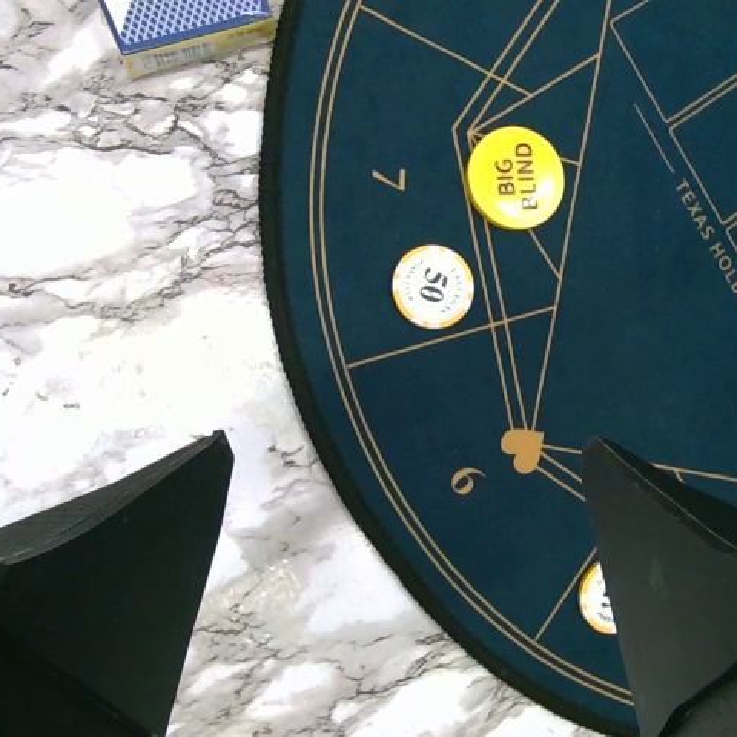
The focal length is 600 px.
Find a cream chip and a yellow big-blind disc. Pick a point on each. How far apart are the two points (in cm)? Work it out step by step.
Cream chip: at (433, 287), depth ~ 29.1 cm
Yellow big-blind disc: at (516, 178), depth ~ 29.7 cm
Offset in the image plane ~ 6.9 cm
Depth offset = 29.7 - 29.1 = 0.6 cm
Total distance = sqrt(offset in the image plane**2 + depth offset**2) = sqrt(6.9**2 + 0.6**2) = 6.9 cm
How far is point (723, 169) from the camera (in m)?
0.33
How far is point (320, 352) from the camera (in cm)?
27.9
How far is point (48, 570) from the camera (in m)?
0.08
